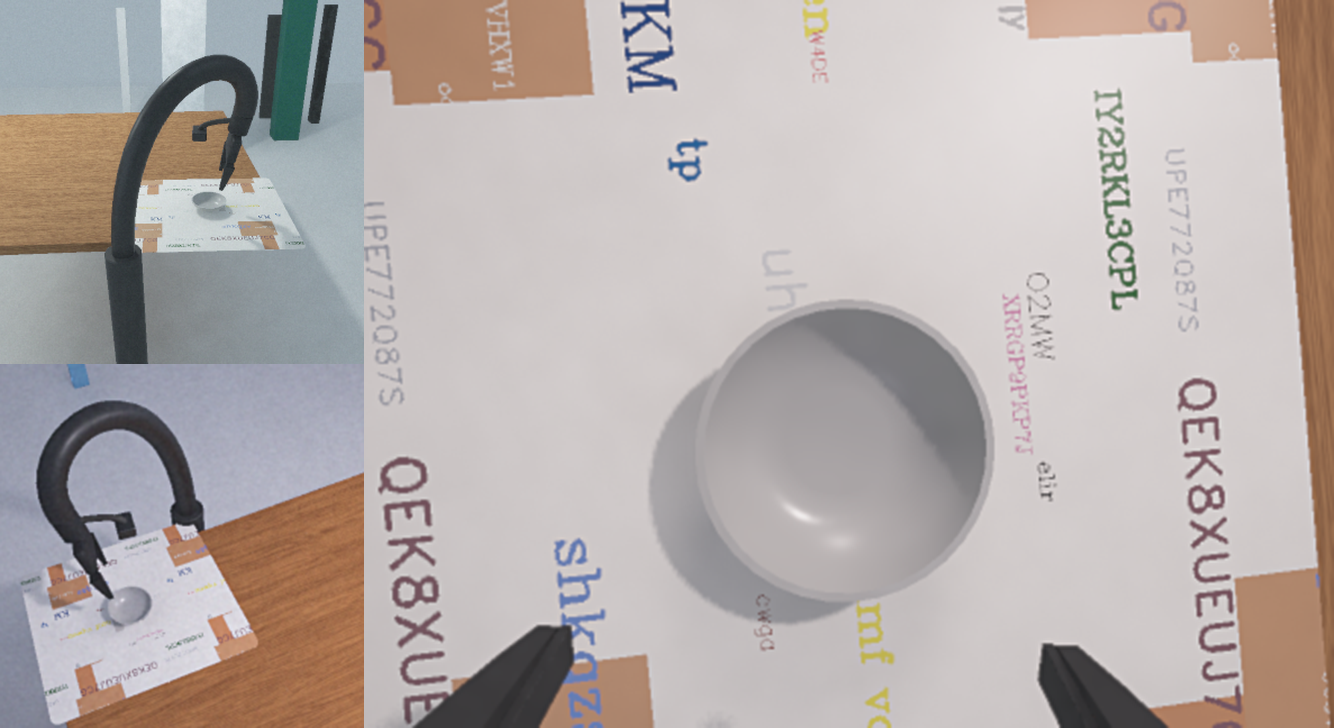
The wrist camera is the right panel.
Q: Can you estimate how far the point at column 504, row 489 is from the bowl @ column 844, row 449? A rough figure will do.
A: Approx. 128 millimeters
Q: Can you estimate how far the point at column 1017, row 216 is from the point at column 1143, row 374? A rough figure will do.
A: Approx. 82 millimeters
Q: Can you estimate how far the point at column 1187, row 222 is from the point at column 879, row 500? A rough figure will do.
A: Approx. 169 millimeters
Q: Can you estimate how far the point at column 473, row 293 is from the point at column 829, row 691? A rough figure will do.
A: Approx. 203 millimeters
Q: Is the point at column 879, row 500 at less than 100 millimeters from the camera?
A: No
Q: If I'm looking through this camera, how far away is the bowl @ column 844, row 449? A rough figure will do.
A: Approx. 233 millimeters
